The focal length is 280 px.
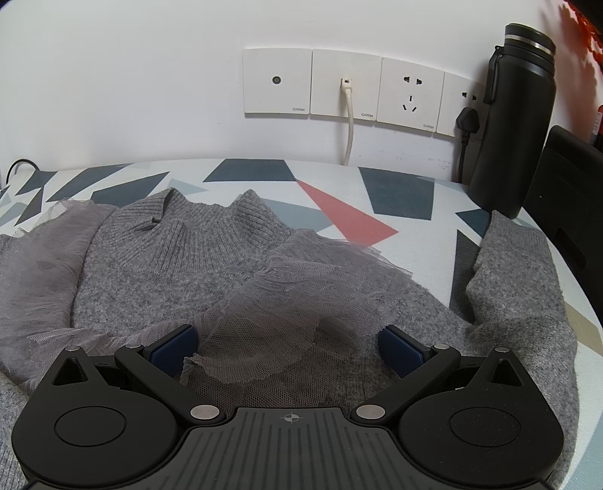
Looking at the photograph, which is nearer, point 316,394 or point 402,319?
point 316,394

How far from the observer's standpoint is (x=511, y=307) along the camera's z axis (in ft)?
0.452

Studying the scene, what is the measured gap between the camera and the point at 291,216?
0.837 ft

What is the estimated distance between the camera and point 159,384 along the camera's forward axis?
6.4 cm

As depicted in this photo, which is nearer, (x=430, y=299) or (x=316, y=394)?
(x=316, y=394)

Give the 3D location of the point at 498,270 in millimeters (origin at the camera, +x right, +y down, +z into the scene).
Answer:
(181, 10, 191)

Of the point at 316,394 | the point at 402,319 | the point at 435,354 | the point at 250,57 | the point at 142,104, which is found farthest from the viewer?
the point at 142,104

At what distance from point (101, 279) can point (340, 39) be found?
35.9cm

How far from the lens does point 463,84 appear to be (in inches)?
10.33

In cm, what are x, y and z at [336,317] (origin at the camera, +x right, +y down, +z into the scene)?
(2.4, 2.8, 13.2)

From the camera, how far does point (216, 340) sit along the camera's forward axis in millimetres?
127

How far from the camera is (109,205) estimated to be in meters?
0.256

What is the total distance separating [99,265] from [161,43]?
31.1 cm

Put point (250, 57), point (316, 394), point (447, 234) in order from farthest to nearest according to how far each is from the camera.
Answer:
point (250, 57), point (447, 234), point (316, 394)

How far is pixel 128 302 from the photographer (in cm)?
16.6

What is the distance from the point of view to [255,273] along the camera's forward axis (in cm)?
15.7

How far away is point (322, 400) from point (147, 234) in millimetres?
190

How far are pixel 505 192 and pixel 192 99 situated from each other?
1.403ft

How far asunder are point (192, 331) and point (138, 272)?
0.311 ft

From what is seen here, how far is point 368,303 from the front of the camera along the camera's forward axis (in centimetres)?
14.2

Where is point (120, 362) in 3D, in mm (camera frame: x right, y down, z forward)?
(-52, 32, 72)

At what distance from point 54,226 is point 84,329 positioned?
165 mm

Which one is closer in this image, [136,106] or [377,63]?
[377,63]
